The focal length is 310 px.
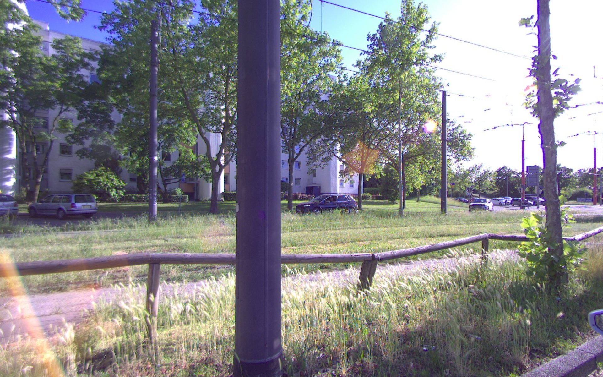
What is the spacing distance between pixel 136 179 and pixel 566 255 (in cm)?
3945

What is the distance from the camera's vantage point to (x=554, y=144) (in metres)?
4.60

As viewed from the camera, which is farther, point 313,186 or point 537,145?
point 313,186

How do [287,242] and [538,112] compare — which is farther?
[287,242]

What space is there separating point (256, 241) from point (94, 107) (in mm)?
25201

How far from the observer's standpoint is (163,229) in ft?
33.8

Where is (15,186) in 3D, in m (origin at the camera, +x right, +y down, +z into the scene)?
(-28.93, -0.40, 31.04)

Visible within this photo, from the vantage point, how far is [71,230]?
30.3 feet

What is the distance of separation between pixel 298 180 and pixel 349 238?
44.6 meters

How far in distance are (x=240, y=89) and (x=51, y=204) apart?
69.9 feet

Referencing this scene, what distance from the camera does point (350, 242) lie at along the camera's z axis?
27.6ft

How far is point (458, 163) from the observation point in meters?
34.3

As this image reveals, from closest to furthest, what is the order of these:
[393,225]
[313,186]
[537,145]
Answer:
[537,145] → [393,225] → [313,186]

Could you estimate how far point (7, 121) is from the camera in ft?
88.2

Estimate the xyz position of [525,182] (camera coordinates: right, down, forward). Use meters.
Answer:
(35.40, -1.36, 49.30)

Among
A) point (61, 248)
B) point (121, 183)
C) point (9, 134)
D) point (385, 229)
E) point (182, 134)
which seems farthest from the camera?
point (121, 183)

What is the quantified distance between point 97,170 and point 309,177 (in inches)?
1245

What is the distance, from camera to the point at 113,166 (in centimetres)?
3600

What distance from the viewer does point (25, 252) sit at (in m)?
6.61

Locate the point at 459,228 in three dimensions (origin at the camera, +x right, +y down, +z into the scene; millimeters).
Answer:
(5938, 1390, 11784)

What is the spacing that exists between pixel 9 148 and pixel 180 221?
1132 inches

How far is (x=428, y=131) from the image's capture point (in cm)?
2954

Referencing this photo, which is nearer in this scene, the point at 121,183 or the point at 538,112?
the point at 538,112
